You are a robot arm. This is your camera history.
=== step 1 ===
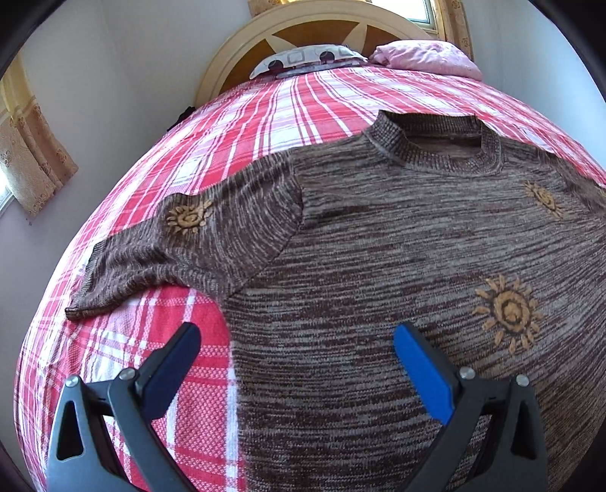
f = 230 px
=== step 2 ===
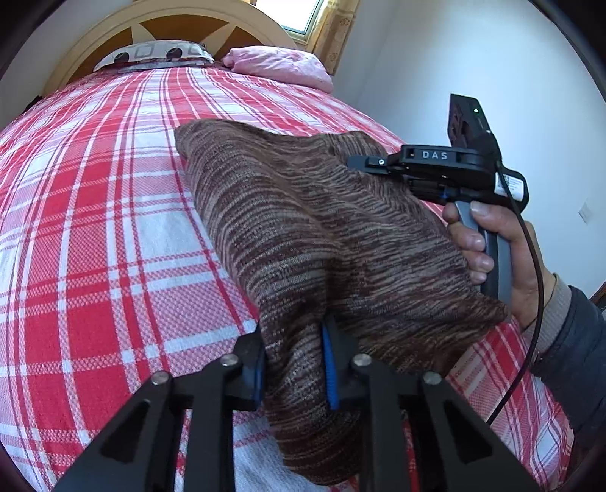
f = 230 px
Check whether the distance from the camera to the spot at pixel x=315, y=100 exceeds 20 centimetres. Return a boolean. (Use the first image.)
true

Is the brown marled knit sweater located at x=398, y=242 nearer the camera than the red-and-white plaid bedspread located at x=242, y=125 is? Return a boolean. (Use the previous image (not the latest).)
true

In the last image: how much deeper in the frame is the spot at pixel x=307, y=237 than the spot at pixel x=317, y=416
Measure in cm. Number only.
3.0

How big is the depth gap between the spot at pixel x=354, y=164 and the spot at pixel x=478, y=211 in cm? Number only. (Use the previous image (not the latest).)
5.9

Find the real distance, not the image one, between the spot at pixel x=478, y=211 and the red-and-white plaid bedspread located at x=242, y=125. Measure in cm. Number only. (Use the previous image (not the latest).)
43.8

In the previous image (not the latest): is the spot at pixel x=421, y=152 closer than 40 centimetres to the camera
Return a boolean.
true

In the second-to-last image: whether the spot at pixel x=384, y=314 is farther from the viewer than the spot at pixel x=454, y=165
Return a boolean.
false

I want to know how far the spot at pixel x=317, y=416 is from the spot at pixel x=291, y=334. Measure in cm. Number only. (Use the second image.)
3.7

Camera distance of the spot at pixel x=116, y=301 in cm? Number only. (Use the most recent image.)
10.1

